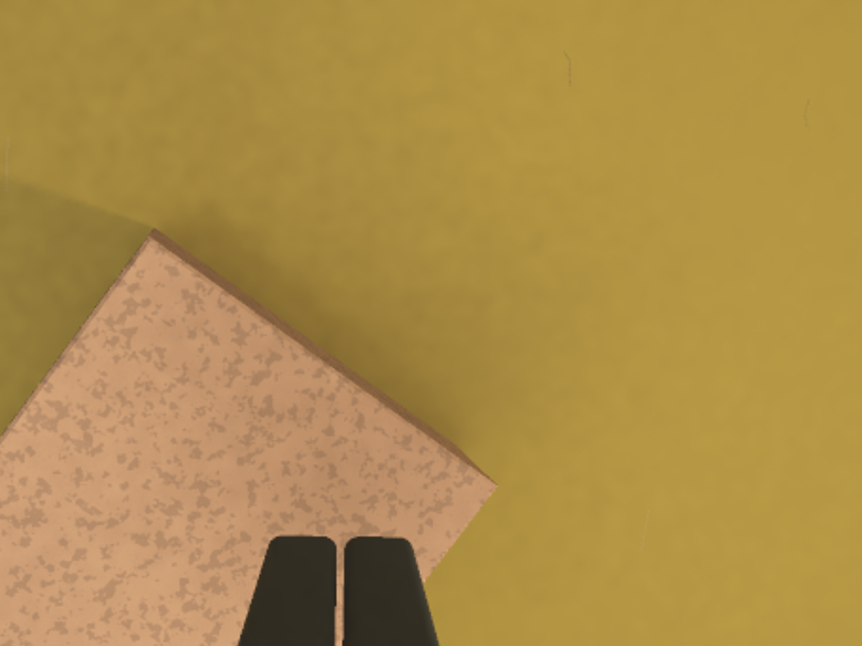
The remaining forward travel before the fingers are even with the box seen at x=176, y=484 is 6.0 centimetres.
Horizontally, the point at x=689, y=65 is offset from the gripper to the right.
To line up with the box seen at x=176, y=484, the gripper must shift left.
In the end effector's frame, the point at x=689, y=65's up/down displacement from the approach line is 7.0 centimetres up.
